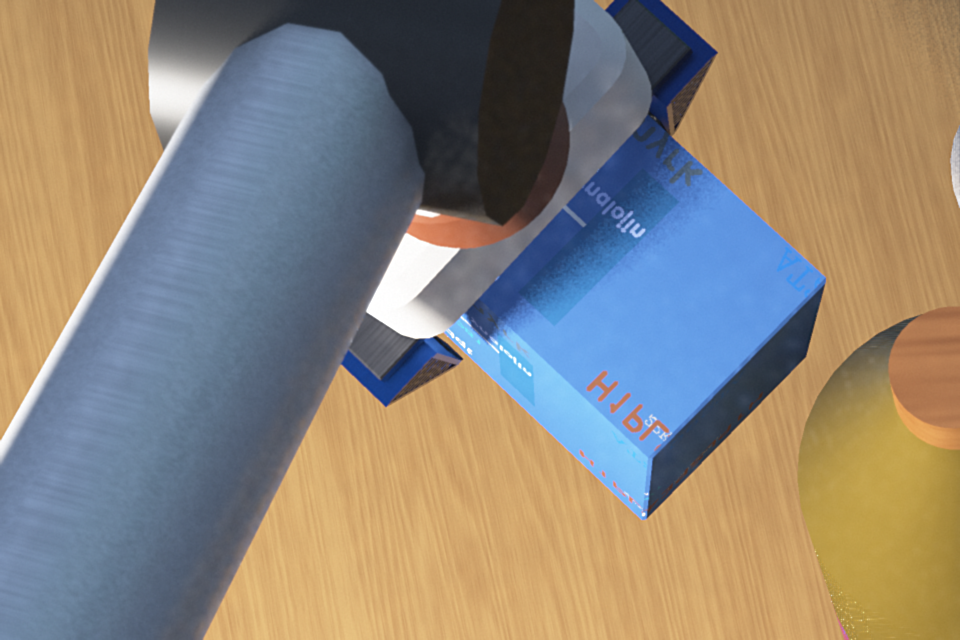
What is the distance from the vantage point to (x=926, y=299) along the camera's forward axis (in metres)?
1.142

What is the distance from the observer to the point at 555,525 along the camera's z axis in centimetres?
113.8

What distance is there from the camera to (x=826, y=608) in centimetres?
111.2

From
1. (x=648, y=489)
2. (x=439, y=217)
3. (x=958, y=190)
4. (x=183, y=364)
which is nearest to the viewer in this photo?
(x=183, y=364)

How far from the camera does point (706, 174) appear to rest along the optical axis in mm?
878

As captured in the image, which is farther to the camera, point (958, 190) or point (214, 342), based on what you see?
point (958, 190)

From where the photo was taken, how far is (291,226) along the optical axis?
59.3 centimetres

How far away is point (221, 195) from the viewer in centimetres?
59.4

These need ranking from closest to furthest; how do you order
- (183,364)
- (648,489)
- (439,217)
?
(183,364) → (439,217) → (648,489)

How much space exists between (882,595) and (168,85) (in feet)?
0.995

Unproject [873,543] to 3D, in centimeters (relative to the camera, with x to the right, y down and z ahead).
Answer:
(9.7, 5.5, 85.6)

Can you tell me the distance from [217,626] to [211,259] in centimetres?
57.5

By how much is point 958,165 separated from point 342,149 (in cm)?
53.2

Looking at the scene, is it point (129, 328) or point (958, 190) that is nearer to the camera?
point (129, 328)

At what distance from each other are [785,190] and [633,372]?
311mm

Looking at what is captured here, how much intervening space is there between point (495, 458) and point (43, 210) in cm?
18.9

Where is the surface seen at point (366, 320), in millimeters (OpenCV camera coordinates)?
(-27, 0, 816)

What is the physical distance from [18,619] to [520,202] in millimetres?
150

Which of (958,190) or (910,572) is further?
(958,190)

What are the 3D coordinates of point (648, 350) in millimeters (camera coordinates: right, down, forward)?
(42, 8, 867)

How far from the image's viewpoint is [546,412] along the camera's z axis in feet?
3.023

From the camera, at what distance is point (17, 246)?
121.0 cm

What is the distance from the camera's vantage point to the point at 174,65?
62.7cm
